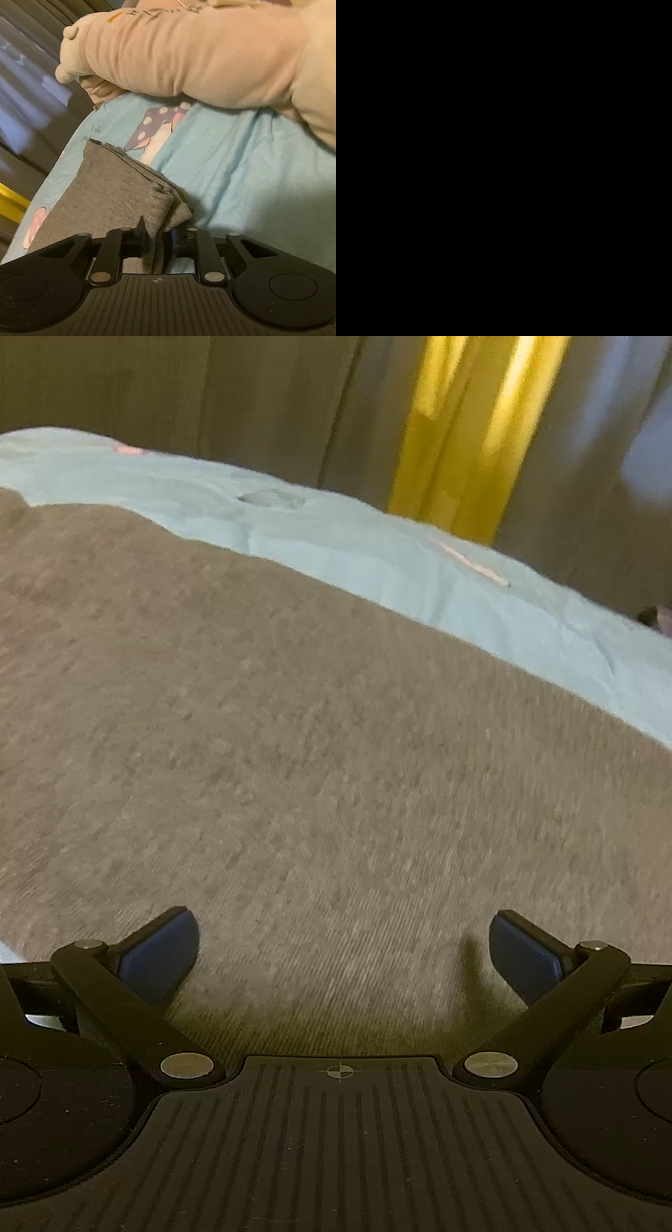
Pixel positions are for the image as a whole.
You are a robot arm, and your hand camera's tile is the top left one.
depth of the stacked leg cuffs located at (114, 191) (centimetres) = 19
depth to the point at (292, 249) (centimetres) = 10
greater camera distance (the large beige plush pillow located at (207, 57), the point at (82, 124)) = point at (82, 124)
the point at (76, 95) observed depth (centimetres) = 110
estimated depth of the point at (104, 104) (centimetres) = 42
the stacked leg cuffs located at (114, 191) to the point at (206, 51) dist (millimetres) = 165
